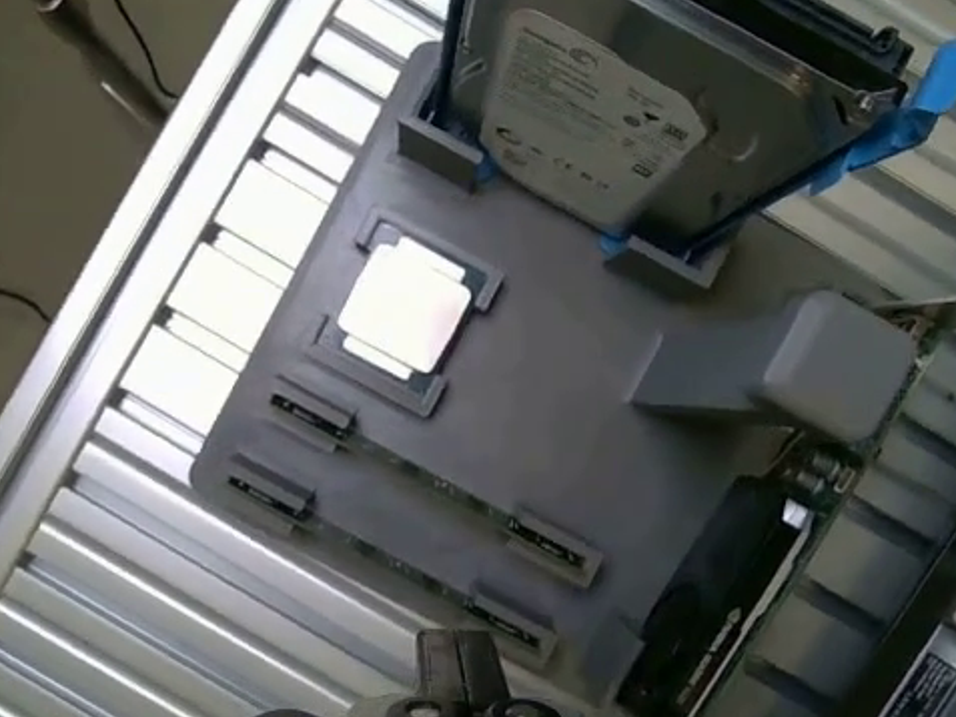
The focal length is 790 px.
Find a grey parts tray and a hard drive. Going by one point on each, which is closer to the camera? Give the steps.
Grey parts tray: pixel (498, 479), depth ≈ 32.0 cm
Hard drive: pixel (662, 89), depth ≈ 19.7 cm
Comparison: 19.7 < 32.0
Closer to the camera: hard drive
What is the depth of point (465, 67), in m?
0.244
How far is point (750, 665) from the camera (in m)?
0.332
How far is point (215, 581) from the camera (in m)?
0.333
